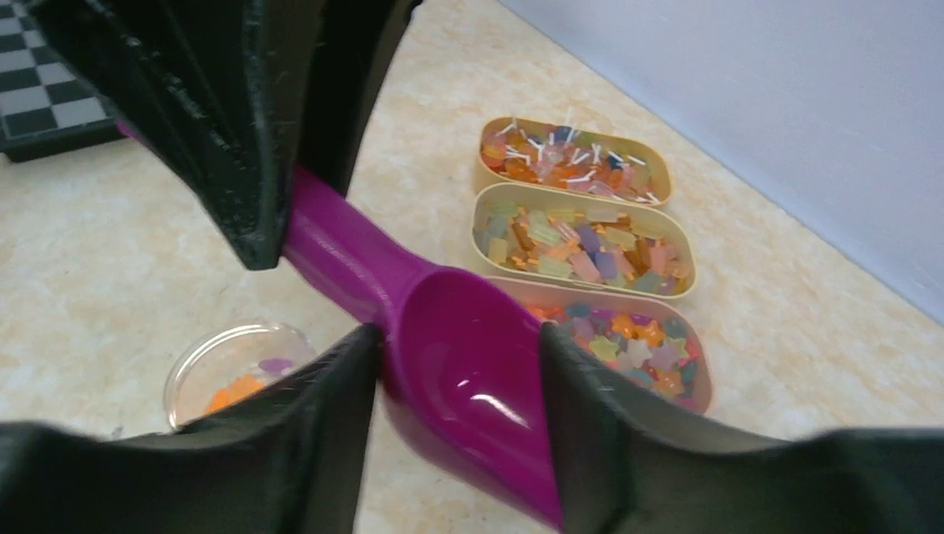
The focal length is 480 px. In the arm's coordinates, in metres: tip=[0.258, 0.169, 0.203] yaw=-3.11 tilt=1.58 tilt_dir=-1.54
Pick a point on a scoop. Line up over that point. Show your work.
Scoop: at (463, 403)
Spot straight below the gripper: (459, 336)
Error right in the image ~ 0.001 m
Error up in the image ~ -0.022 m
Image right, in the arm's axes = (cos(yaw), sin(yaw)) = (cos(-3.11), sin(-3.11)) = (-1.000, -0.032)
Image up, in the arm's axes = (-sin(yaw), cos(yaw)) = (0.032, -1.000)
Move = error right * image right + error up * image up = 0.001 * (-1.000, -0.032) + (-0.022) * (0.032, -1.000) = (-0.002, 0.022) m
Target = tip + move = (0.258, 0.169) + (-0.002, 0.022) = (0.256, 0.191) m
Length of the move = sqrt((-0.002)**2 + 0.022**2) = 0.022 m
Lined up already (within 0.02 m)? 0.022 >= 0.02, so no
